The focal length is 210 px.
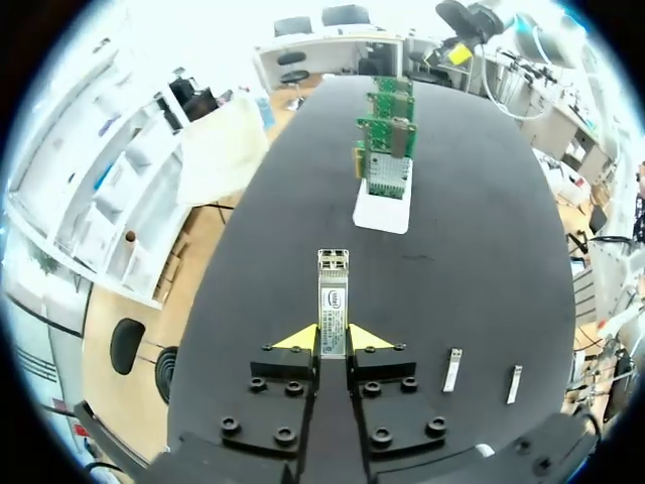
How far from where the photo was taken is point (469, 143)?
369mm

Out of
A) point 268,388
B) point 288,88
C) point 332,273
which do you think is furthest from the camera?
point 288,88

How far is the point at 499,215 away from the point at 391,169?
0.758ft

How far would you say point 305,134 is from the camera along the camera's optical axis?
1.416 ft

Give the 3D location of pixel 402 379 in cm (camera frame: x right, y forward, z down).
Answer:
(2.7, 6.6, 5.0)

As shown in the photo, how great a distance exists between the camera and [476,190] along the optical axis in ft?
1.026

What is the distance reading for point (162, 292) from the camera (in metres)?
1.090

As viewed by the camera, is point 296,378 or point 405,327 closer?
point 296,378

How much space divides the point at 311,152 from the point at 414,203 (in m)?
0.226

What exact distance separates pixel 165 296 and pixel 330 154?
143.2 centimetres

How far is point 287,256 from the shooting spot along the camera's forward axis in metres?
0.301

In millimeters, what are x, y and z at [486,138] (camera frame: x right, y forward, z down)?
(385, 375, -271)

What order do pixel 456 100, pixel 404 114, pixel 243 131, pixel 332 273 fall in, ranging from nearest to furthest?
pixel 332 273
pixel 404 114
pixel 456 100
pixel 243 131

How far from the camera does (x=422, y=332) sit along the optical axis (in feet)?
0.758

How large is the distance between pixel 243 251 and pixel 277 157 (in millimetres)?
215

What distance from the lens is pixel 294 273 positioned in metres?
0.288

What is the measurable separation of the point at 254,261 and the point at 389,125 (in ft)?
0.845

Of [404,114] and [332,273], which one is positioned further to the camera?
[404,114]

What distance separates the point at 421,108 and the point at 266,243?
517mm

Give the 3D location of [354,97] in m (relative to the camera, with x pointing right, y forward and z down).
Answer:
(0.063, 0.499, -0.431)

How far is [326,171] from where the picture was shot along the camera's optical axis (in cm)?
36.8

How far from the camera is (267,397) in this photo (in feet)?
0.187

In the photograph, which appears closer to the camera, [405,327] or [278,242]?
[405,327]
